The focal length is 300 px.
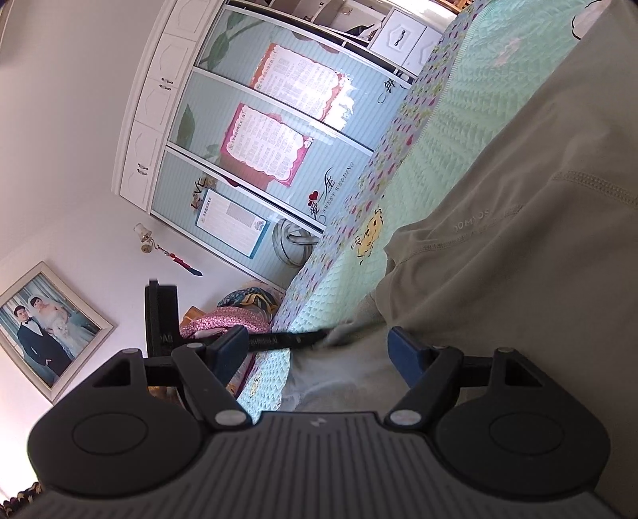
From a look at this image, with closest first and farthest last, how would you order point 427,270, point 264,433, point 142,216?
point 264,433
point 427,270
point 142,216

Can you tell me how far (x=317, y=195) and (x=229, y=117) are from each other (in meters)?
0.91

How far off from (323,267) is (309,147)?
147.8 cm

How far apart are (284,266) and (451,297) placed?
8.018 ft

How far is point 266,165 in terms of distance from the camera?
2.14 m

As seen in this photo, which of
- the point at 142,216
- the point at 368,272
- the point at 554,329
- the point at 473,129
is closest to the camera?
the point at 554,329

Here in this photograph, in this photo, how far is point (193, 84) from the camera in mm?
1885

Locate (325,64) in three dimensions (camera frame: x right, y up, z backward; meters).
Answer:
(0.035, 1.330, -1.717)

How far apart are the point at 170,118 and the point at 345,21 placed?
163.7 centimetres

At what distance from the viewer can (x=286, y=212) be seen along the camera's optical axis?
7.543 feet

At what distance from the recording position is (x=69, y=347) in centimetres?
132.9

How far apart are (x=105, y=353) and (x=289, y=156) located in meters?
1.87

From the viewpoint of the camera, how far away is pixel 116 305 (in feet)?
5.70

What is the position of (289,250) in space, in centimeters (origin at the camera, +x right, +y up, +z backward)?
(-25.4, 7.9, -246.7)

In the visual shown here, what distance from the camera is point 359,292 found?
13.92 inches

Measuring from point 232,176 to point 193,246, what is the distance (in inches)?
30.06

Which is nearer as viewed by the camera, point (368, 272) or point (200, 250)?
point (368, 272)

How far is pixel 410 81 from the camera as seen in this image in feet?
5.46

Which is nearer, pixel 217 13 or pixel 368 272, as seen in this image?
pixel 368 272

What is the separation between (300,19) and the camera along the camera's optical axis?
1545 mm

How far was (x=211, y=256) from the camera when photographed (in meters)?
2.56

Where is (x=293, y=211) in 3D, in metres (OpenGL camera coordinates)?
(-0.207, 0.373, -2.286)
